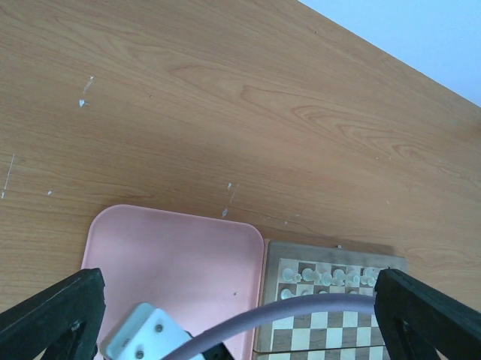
Query: How far is the pink tray seen at (194, 266) in front of your fingers, counting only the gripper's forward direction (mm)? No need to be exact. Just the number.
Result: 218
Query: Is the pink tray seen at (194, 266) positioned to the left or right of the gripper in this frame?
Result: left
Query: What's the sideways correction so the jaws line up with the dark square seen at (318, 334) (mm)? No need to be exact. Just the number. Count left as positive.
Result: -113
